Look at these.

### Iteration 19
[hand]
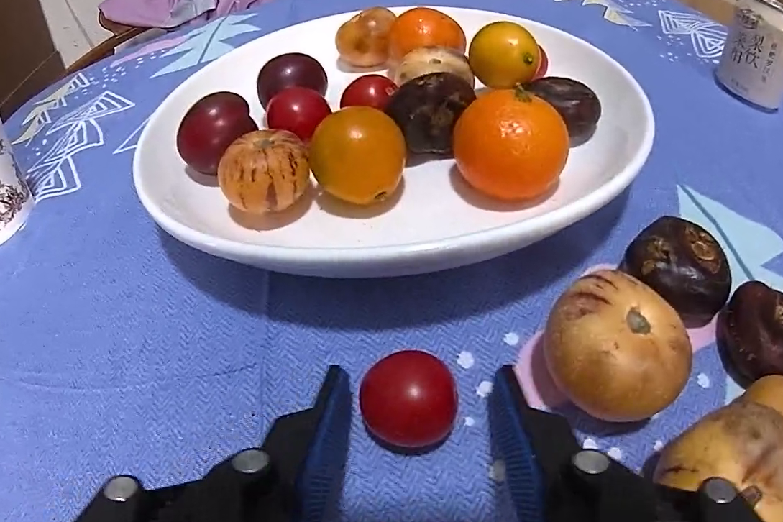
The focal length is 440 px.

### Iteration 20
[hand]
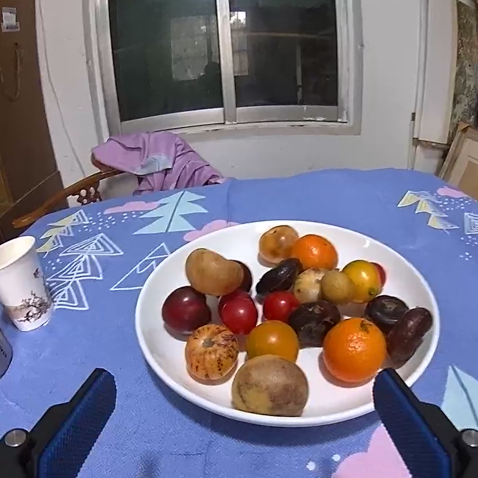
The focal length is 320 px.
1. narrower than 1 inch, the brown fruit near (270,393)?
No
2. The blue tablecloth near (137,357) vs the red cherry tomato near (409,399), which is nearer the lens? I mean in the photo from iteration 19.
The red cherry tomato
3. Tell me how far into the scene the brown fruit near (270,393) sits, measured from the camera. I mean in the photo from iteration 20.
Approx. 6 inches
